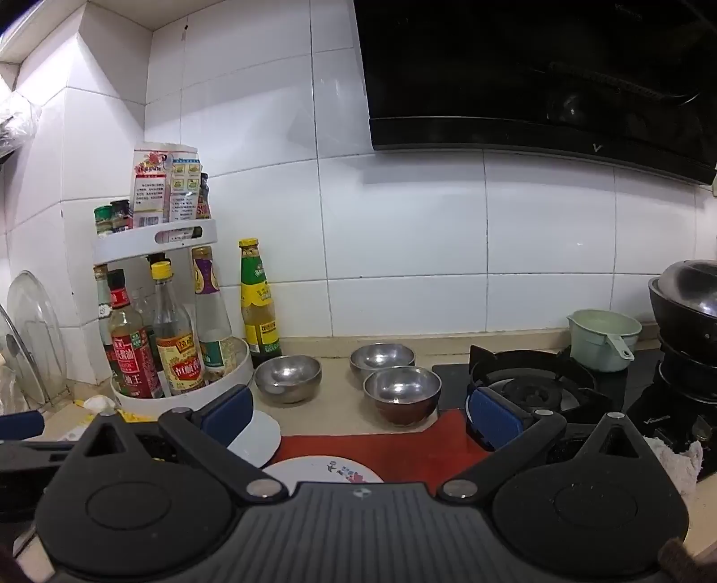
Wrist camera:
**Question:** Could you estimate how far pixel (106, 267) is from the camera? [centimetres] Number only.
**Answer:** 43.9

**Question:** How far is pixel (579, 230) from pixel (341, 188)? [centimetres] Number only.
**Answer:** 49.8

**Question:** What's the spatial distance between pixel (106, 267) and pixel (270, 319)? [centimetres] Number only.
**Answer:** 33.0

